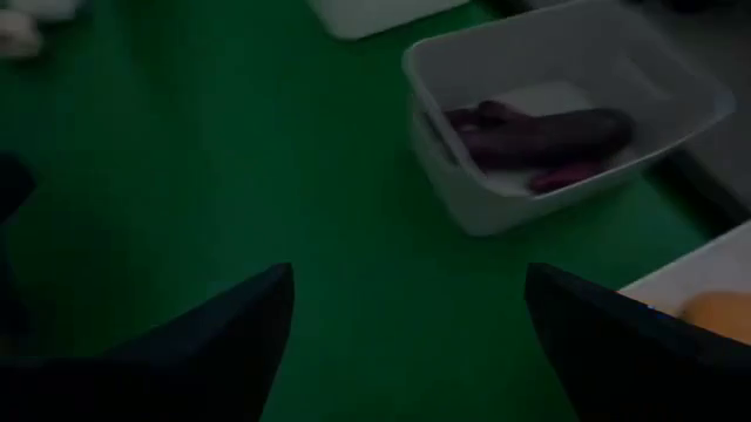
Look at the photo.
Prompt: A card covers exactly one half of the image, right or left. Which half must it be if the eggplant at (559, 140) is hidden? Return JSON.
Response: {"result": "right"}

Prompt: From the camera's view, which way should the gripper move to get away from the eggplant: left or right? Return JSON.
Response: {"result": "left"}

